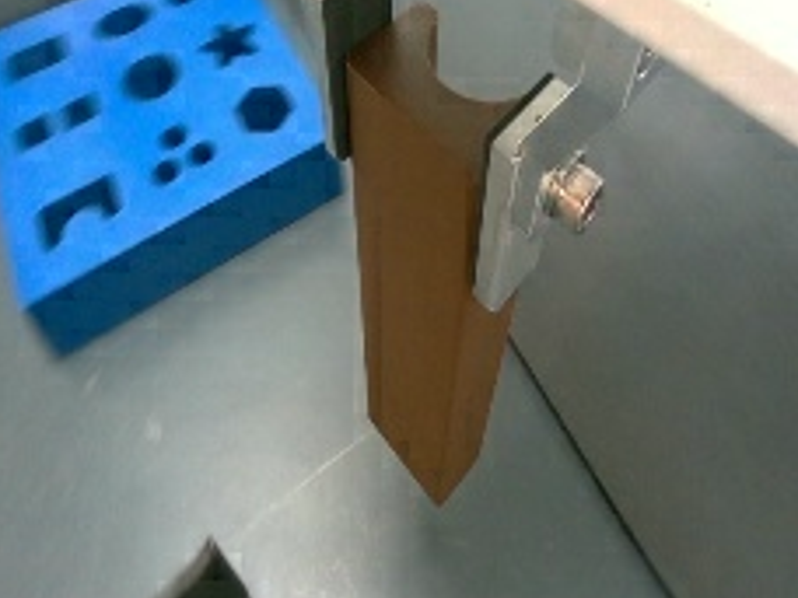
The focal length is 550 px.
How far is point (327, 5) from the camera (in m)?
0.13
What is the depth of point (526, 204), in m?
0.11
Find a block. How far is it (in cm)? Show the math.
Position in the image: (145, 131)
Edges: (70, 3), (205, 272)
Span in pixels = √((205 − 70)² + (272 − 3)²) = 301 px
Physical span ≈ 23.3 cm
Depth = focal length × physical span / span in pixels = 550 × 23.3 / 301 = 42.6 cm
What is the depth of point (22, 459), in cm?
34.8
